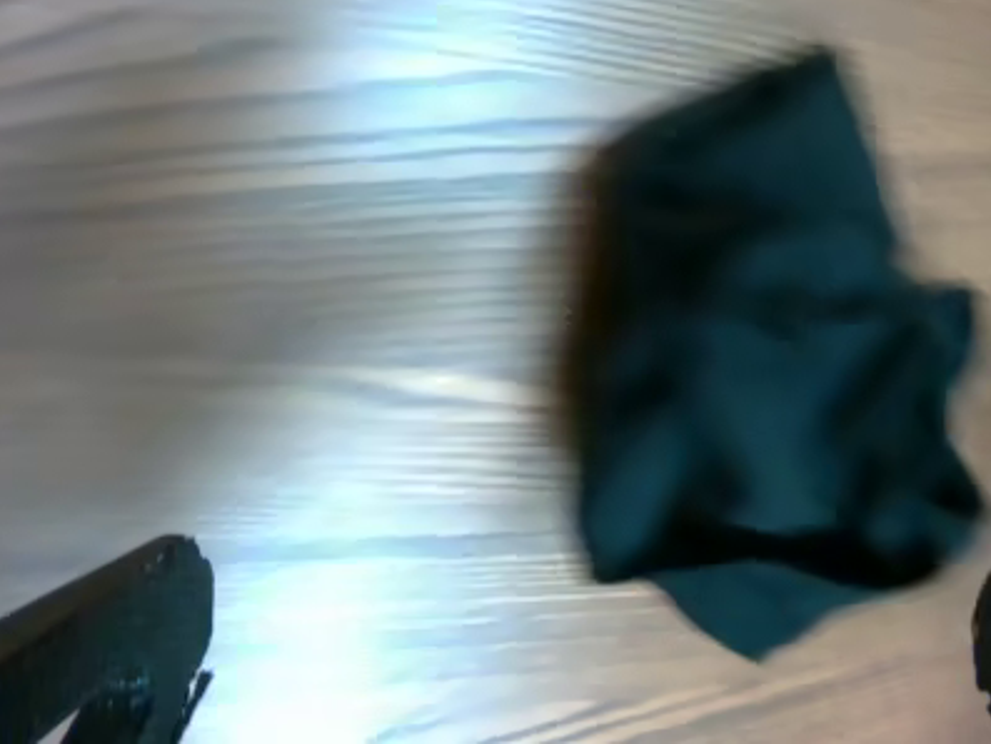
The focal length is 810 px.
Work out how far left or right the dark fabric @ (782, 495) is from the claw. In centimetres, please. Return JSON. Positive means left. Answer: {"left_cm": -6.4}
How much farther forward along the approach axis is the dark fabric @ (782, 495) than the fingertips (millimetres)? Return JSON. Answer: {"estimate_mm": 157}
